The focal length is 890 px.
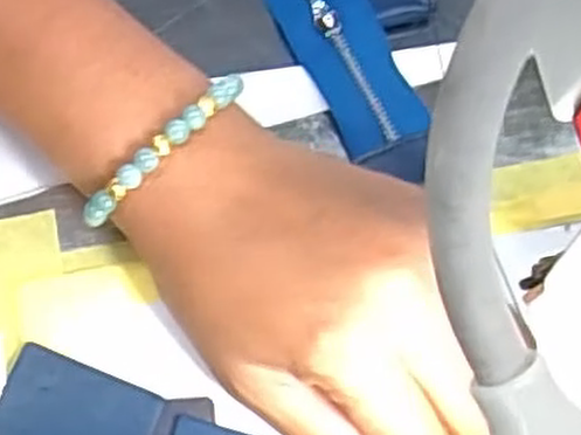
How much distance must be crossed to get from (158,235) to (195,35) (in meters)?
0.103

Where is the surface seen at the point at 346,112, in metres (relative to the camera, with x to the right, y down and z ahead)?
(0.019, -0.038, 0.331)

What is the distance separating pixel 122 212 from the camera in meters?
0.274

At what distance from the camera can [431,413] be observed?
0.824 feet

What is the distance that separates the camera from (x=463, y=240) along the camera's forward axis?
123 millimetres

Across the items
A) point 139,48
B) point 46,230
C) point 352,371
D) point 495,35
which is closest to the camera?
point 495,35

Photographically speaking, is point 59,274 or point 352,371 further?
point 59,274

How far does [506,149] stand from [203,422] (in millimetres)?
145

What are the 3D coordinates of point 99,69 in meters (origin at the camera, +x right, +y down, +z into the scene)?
(-0.057, -0.045, 0.265)

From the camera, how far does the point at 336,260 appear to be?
0.244 metres

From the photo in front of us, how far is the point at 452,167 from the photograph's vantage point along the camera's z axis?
11.8 centimetres

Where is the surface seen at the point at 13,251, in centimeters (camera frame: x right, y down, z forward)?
(-9.7, 1.2, 30.1)

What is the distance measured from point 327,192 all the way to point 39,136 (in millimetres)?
91

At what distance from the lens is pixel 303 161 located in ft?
0.907

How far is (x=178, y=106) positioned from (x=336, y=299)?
7.8 cm

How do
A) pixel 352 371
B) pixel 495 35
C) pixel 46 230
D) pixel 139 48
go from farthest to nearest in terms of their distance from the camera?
pixel 46 230 → pixel 139 48 → pixel 352 371 → pixel 495 35

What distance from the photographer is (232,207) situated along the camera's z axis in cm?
25.9

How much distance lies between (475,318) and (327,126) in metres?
0.205

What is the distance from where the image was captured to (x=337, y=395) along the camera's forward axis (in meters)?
0.245

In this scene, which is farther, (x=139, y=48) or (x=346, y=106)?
(x=346, y=106)

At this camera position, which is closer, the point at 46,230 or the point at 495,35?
the point at 495,35

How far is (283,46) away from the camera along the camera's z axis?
33.8cm

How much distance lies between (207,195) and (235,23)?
4.01 inches
